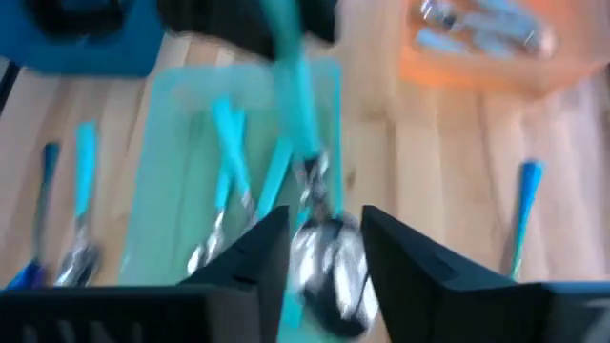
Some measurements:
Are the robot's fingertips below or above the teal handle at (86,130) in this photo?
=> below
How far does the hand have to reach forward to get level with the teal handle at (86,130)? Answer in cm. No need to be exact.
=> about 26 cm
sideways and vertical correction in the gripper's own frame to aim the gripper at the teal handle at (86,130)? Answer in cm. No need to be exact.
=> left: 27 cm; down: 3 cm
